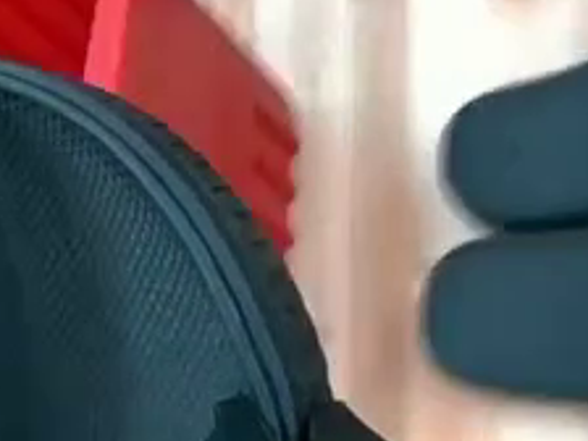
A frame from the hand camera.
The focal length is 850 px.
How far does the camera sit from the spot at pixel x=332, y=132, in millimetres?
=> Roughly 563 millimetres.
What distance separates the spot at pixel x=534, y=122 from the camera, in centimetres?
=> Maybe 44 centimetres.
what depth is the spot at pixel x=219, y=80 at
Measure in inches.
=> Close to 17 inches.
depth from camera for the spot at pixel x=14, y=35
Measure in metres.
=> Roughly 0.55 metres.
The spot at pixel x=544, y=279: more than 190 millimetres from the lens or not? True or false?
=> True.
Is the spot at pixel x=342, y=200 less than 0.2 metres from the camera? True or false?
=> False.
